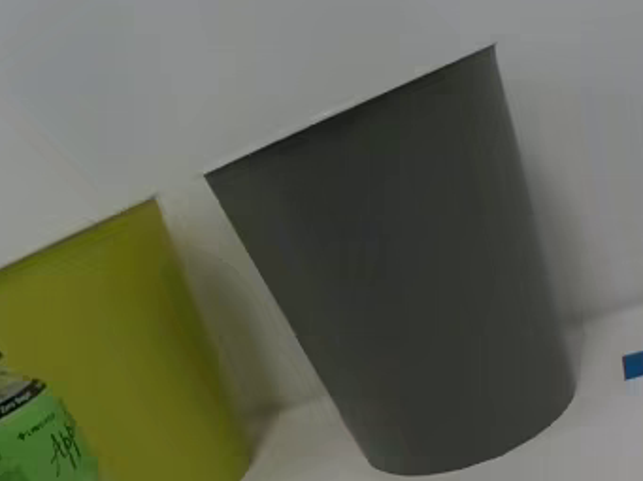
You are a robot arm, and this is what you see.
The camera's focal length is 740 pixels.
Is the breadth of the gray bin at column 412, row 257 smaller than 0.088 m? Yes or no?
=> no
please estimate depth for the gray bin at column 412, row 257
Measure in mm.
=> 414 mm
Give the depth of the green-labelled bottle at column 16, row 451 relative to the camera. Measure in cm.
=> 36.4 cm
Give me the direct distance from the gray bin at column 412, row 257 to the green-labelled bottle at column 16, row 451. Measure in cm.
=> 23.2 cm
